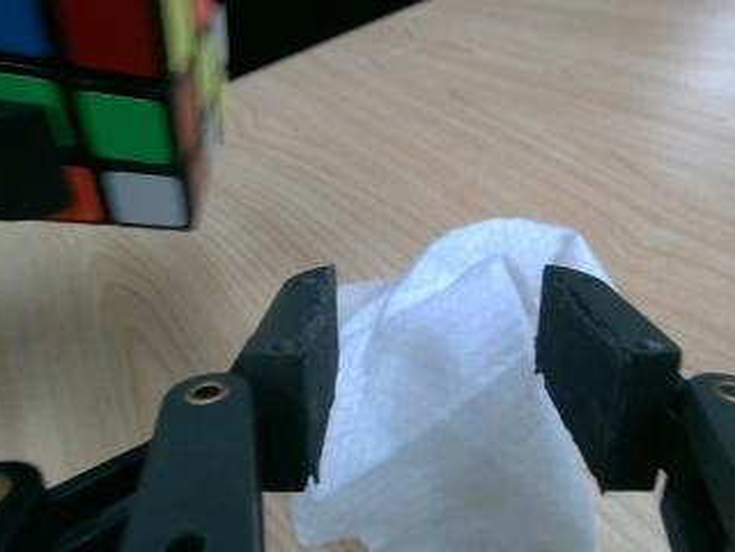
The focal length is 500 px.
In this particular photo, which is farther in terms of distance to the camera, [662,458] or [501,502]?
[501,502]

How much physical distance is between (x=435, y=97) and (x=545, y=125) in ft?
0.255

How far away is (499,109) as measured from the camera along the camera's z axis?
288 mm

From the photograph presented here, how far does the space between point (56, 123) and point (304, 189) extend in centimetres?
17.1

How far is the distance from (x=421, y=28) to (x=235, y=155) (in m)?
0.203

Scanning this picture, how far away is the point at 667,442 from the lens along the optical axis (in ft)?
0.215

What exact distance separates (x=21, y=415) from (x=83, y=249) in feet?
0.331

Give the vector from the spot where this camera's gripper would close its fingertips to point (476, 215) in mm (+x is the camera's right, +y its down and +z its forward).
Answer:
(34, -34, 112)

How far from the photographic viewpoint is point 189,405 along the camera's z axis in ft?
0.209

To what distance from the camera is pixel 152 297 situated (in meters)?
0.229

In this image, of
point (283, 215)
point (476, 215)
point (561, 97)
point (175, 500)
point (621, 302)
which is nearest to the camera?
point (175, 500)

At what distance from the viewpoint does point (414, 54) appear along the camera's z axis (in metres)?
0.371

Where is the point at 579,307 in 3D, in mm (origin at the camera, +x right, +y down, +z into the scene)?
(35, 5, 81)

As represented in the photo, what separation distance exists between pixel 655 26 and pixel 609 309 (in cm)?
34.6

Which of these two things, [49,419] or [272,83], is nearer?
[49,419]

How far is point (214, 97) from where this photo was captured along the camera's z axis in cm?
12.8

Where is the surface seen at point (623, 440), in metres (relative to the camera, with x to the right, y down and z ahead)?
(0.036, 0.023, 0.068)

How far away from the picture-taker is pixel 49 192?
105 millimetres

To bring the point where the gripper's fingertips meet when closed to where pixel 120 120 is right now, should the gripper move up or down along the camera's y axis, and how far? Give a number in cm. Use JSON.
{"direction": "up", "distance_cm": 3.7}

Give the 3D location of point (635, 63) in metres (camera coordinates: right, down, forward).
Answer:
(0.166, -0.132, 0.298)

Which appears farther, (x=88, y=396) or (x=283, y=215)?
(x=283, y=215)

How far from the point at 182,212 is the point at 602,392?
0.093m

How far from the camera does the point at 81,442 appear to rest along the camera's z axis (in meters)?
0.179

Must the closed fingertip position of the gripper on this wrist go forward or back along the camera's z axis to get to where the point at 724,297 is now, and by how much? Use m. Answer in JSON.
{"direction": "forward", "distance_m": 0.054}

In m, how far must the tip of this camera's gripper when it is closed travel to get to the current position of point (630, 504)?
0.077

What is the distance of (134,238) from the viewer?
0.874 feet

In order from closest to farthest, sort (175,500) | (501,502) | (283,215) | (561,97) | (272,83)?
(175,500) → (501,502) → (283,215) → (561,97) → (272,83)
